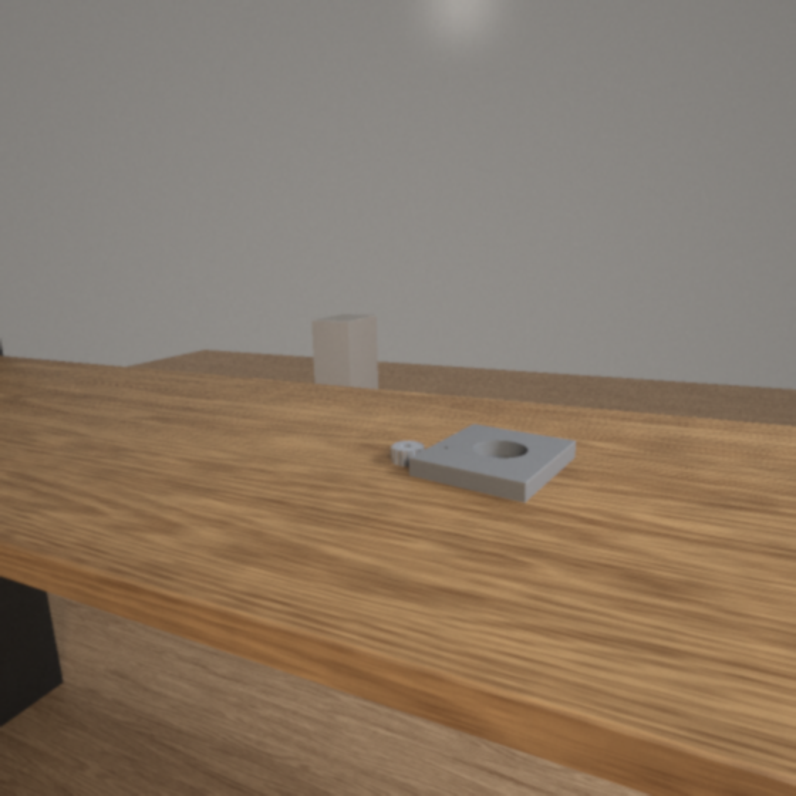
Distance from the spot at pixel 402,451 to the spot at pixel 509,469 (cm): 10 centimeters
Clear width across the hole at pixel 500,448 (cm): 5 centimeters
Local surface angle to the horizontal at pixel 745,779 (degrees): 90 deg
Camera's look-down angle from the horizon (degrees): 14 deg
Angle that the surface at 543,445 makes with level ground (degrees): 0 deg
